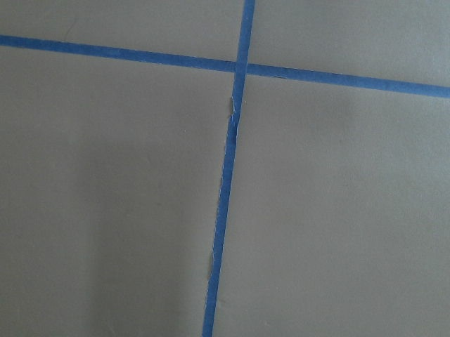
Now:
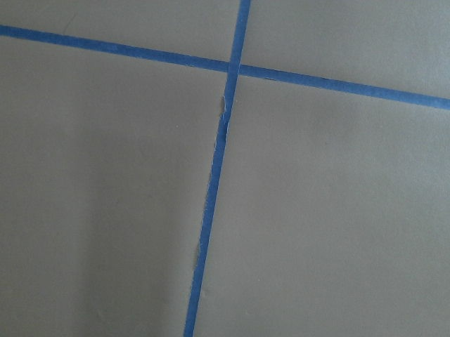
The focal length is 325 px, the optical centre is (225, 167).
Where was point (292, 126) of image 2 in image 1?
[305, 125]
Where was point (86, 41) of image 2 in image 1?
[88, 47]
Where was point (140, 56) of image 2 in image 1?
[144, 60]
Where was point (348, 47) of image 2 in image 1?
[359, 40]
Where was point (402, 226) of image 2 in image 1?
[425, 224]
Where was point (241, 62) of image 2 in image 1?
[248, 61]
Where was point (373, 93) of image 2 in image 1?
[387, 86]
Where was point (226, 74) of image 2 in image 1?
[233, 74]
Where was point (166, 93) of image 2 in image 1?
[173, 96]
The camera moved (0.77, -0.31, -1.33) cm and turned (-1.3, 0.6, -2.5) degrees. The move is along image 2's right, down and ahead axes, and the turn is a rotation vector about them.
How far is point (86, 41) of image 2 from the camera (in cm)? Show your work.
In image 1: (88, 47)
Lens distortion: small
Without the rotation = (88, 47) rotated by (1.3, -0.6, 2.5) degrees = (88, 32)
Shift in y = 32 - 41 = -9 px, too small to triangulate
Estimated depth ≈ 31.7 cm
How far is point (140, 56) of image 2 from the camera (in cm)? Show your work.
In image 1: (144, 60)
Lens distortion: small
Without the rotation = (144, 60) rotated by (1.3, -0.6, 2.5) degrees = (145, 48)
Shift in y = 48 - 56 = -8 px, too small to triangulate
Estimated depth ≈ 31.8 cm
